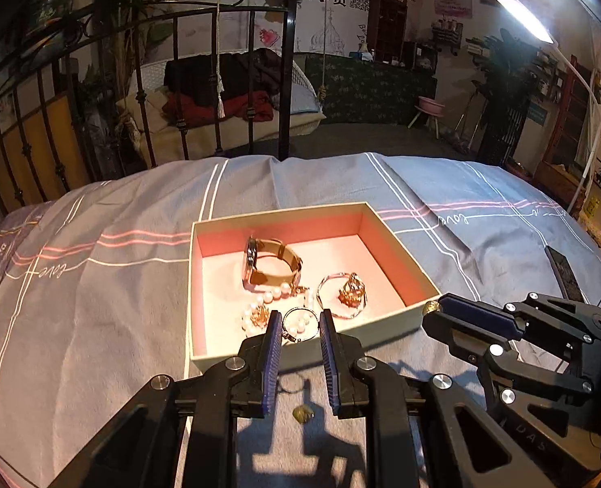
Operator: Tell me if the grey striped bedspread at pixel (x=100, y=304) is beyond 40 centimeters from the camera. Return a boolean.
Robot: False
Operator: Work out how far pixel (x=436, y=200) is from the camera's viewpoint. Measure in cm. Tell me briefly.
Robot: I'd estimate 37.7 centimeters.
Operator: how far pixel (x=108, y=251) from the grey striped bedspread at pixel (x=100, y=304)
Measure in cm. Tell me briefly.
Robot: Looks like 8.2 centimeters.
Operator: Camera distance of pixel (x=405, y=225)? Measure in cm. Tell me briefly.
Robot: 33.0 centimeters, roughly.
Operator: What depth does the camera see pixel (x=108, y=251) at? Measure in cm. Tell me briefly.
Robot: Approximately 24.4 centimeters.
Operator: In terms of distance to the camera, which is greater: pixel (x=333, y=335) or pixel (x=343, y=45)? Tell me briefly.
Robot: Pixel (x=343, y=45) is the more distant one.
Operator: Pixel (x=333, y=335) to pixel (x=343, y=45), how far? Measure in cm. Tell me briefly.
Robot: Looks like 302.7 centimeters.
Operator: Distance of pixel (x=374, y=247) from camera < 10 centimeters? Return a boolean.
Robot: False
